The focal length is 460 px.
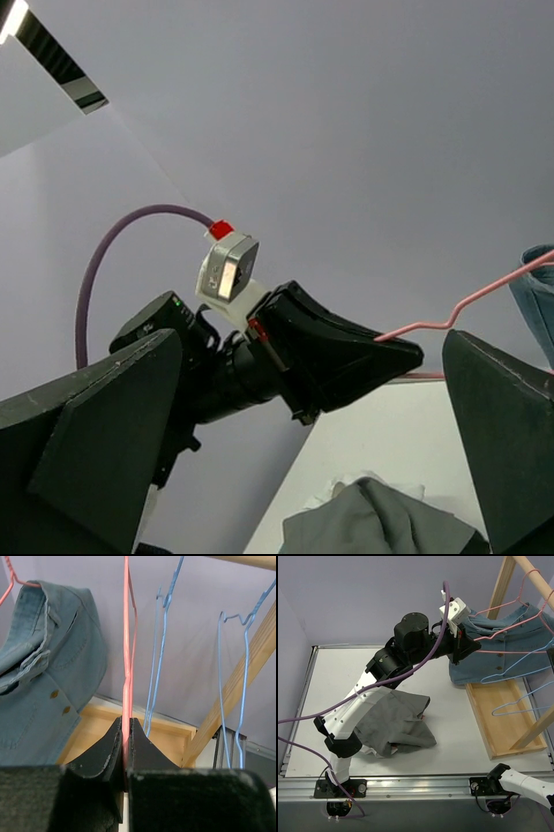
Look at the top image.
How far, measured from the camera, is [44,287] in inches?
36.69

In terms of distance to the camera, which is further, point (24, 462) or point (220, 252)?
point (220, 252)

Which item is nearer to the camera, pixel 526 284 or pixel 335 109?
pixel 526 284

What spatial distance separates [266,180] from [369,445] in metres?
0.638

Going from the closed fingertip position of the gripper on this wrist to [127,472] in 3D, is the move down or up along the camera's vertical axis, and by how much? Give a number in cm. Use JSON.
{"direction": "down", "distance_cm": 2.9}

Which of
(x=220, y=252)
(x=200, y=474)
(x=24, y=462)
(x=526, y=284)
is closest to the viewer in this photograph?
(x=24, y=462)

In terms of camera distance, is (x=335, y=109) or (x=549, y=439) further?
(x=335, y=109)

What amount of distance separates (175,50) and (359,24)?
0.397 metres

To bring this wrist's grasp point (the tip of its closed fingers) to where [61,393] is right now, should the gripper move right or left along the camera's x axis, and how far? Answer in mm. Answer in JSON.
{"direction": "left", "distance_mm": 51}

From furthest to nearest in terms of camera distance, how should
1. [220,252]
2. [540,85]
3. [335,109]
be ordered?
[335,109]
[540,85]
[220,252]

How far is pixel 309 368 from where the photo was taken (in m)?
0.347

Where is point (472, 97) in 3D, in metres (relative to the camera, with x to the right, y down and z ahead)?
(0.298, -0.274, 0.667)

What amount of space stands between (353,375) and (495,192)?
1.797ft

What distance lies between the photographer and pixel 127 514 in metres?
0.112

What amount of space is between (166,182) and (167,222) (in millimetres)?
105

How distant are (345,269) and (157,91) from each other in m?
0.569

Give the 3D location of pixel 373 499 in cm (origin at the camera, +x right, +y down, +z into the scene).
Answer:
(14.6, 33.6, 67.5)

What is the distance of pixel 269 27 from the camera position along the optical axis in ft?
2.536

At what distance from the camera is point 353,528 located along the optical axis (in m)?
0.650

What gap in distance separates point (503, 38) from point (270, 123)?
1.451 feet

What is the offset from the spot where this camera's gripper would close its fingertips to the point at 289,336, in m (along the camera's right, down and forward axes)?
(0.001, 0.026, 0.191)

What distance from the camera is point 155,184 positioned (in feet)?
3.729

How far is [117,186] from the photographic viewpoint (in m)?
1.075

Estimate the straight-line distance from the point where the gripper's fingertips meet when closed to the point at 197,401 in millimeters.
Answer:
268

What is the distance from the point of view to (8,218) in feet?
3.009

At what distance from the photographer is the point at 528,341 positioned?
896 mm

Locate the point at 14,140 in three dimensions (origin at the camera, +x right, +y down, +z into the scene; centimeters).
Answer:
(-78.8, -41.2, 141.7)
